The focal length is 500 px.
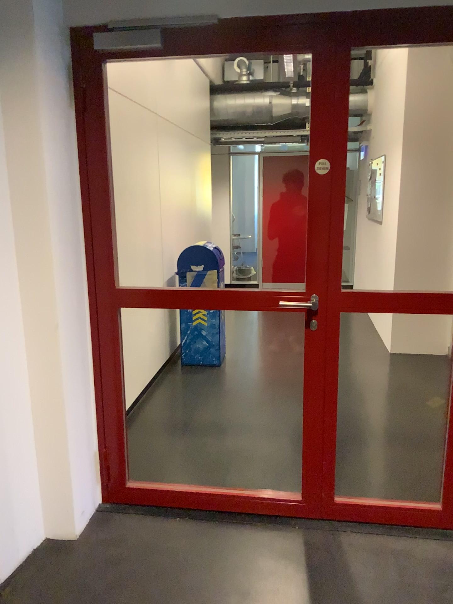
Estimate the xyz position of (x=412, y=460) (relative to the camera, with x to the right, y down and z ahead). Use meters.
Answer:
(1.06, 0.91, 2.86)

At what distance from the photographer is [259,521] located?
2357 mm

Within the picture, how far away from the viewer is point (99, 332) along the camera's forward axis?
2.32m

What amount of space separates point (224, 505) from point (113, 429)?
65 cm

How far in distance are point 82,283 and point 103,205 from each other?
1.19 ft

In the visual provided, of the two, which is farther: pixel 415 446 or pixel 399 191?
pixel 399 191

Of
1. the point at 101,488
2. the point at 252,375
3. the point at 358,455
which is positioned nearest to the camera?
the point at 101,488

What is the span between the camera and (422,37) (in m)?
1.88

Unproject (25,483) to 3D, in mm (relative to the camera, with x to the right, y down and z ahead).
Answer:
(-846, 770, 2107)

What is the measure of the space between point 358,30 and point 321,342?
4.09 ft

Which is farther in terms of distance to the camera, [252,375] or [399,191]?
[399,191]

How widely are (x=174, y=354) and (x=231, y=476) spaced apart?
213cm

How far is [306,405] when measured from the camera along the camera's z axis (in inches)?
88.8

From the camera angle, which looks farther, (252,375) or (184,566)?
(252,375)

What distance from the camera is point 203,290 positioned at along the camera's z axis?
2275 millimetres

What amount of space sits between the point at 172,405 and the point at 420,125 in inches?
127

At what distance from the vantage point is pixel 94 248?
2.25m

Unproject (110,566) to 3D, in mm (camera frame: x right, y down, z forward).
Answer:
(-480, 1095, 2066)

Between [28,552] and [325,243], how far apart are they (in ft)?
5.97

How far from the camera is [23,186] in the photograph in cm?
194

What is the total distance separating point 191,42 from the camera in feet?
6.57

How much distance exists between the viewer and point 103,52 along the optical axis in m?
2.03

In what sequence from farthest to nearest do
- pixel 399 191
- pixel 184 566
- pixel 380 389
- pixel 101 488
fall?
pixel 399 191, pixel 380 389, pixel 101 488, pixel 184 566
